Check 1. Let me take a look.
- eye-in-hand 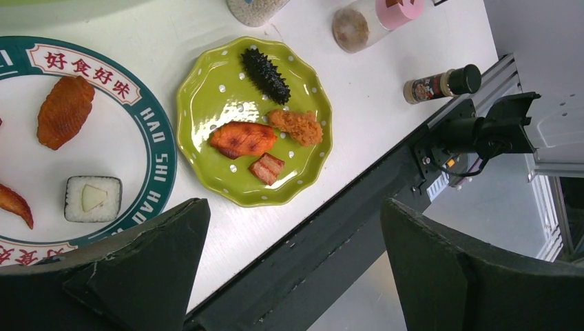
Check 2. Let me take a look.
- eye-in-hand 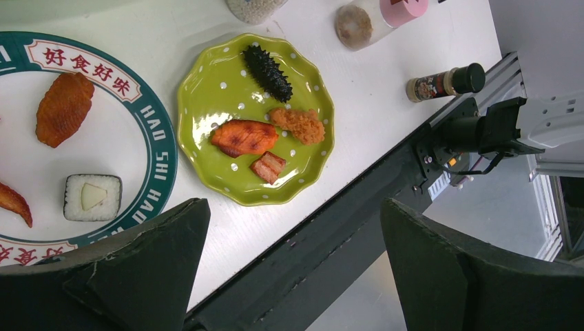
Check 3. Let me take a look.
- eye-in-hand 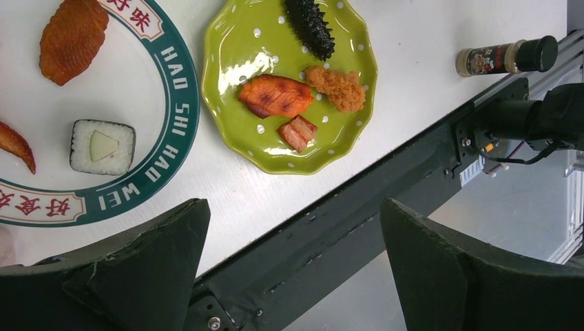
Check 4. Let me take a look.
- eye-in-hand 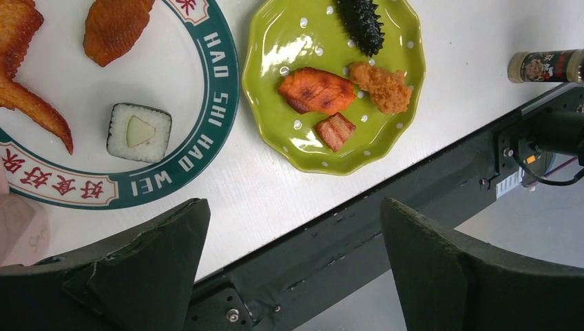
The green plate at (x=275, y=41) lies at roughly 26.2 cm from the camera.
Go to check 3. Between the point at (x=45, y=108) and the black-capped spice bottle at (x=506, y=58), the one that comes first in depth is the point at (x=45, y=108).
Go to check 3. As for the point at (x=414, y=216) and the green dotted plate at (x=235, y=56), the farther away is the green dotted plate at (x=235, y=56).
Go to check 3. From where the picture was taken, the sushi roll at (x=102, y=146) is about 22.8 cm away.
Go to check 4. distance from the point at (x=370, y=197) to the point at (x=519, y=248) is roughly 39.3 cm
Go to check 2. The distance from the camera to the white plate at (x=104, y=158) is 28.2 cm.
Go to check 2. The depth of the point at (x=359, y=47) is 41.7 cm.
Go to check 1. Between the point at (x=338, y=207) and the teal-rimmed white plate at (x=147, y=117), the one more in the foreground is the teal-rimmed white plate at (x=147, y=117).
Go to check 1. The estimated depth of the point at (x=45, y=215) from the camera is 26.4 cm.
